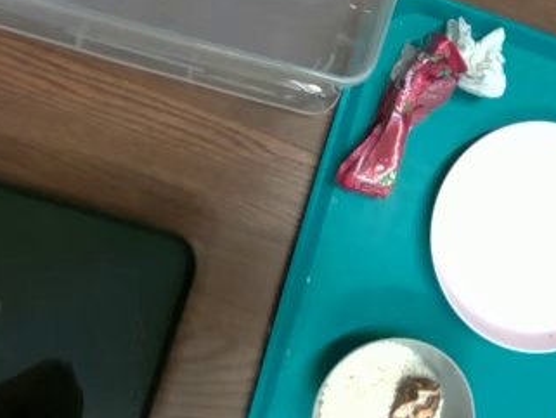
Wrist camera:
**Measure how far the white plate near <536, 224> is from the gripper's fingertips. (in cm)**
The distance separating the white plate near <536, 224> from the fingertips is 41.0 cm.

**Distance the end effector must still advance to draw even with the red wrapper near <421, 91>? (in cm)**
Along where the gripper points, the separation between its tips and the red wrapper near <421, 91> is 34.3 cm.

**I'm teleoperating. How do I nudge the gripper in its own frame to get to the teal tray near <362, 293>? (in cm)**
Using the gripper's own axes, the move from the fingertips to the teal tray near <362, 293> is 1.0 cm to the right, 20.1 cm down and 29.9 cm forward.

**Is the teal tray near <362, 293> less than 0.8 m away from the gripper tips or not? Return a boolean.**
True

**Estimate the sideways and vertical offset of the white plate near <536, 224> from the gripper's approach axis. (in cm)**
To line the gripper up with the white plate near <536, 224> in its own frame, it should move 15.6 cm to the right and 16.2 cm down.

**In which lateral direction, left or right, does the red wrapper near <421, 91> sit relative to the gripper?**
Aligning the TCP with the red wrapper near <421, 91> requires a shift to the right.

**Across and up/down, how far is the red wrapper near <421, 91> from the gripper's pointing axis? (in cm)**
The in-plane displacement from the gripper axis to the red wrapper near <421, 91> amounts to 5.3 cm to the right and 4.7 cm down.

